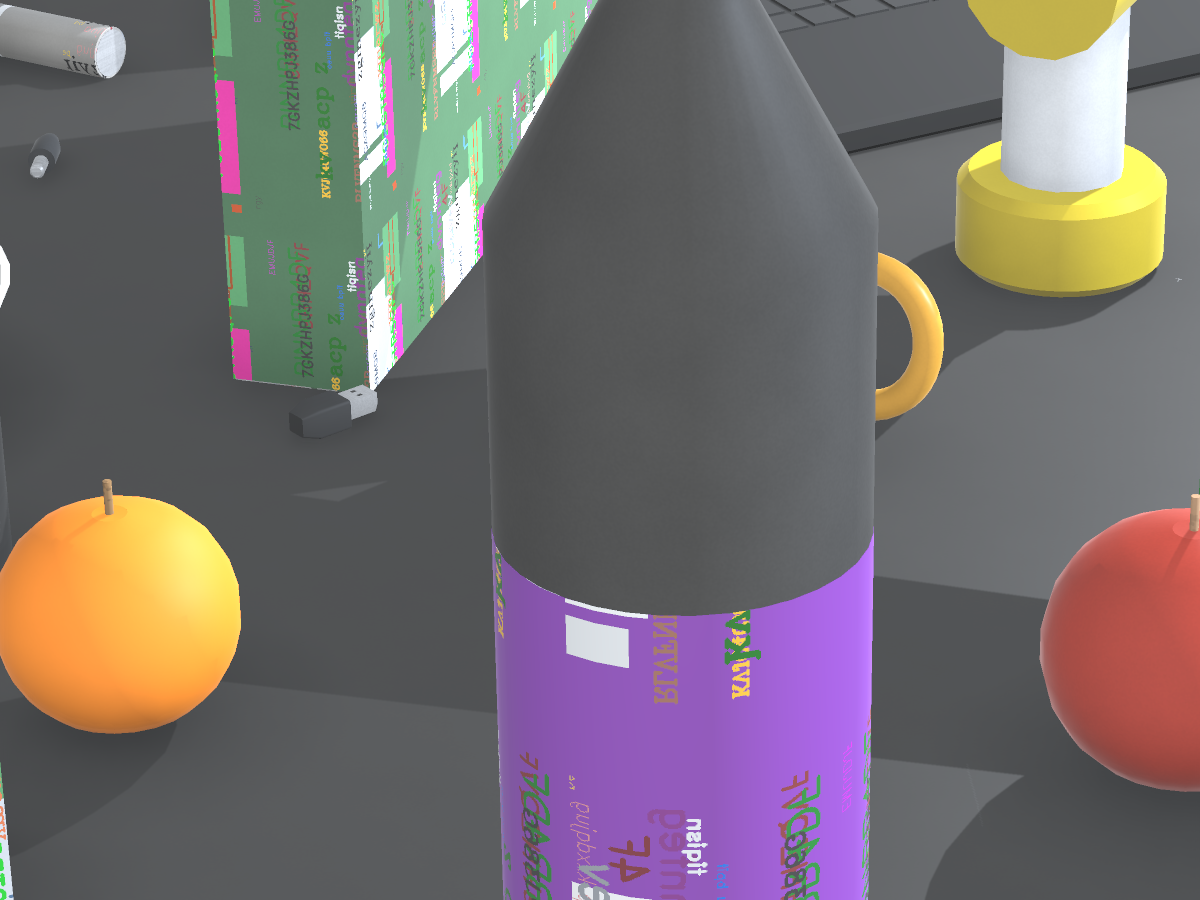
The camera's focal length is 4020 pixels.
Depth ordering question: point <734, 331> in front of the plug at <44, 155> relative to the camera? yep
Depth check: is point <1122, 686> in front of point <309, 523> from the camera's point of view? yep
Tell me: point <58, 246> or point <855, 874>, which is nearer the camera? point <855, 874>
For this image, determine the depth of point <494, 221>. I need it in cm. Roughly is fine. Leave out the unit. 88
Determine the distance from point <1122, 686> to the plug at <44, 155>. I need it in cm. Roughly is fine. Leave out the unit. 59
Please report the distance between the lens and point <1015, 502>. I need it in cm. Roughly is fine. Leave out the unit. 127
